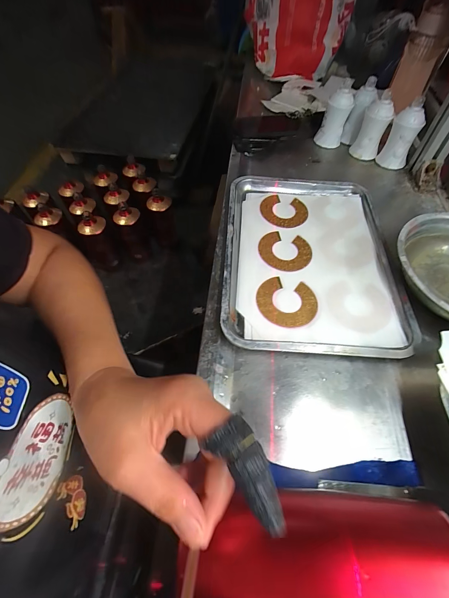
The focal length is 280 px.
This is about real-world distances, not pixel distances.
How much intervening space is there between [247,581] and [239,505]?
0.04 m

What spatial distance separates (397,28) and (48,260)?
49.04 inches

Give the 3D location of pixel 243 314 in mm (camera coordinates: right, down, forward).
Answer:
(27, 21, 378)

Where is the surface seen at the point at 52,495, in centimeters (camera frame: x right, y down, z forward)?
(-13.8, 15.8, 22.5)

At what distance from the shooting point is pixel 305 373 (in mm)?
342

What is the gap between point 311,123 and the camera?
2.182ft

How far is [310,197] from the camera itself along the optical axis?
0.52m

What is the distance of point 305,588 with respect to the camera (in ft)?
0.55

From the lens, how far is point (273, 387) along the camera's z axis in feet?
1.09

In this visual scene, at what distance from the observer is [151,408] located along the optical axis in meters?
0.17

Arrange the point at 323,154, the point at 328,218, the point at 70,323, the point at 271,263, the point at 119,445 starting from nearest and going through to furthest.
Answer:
the point at 119,445
the point at 70,323
the point at 271,263
the point at 328,218
the point at 323,154

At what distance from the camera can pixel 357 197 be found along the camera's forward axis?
1.675 ft

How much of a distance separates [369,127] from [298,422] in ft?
1.98

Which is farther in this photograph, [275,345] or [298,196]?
[298,196]

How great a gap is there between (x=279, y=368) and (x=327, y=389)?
6.2 cm

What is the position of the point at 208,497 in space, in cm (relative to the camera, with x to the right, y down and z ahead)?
(-0.9, 11.6, 16.2)

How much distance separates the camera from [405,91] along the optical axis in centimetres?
58.0

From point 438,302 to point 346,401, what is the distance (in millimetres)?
171

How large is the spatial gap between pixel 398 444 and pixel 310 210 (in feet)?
1.24

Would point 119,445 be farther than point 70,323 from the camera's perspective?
No

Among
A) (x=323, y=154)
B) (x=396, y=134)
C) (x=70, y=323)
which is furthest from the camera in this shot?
(x=323, y=154)

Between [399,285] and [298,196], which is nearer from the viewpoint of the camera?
[399,285]

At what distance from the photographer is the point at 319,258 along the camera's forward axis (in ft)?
1.45
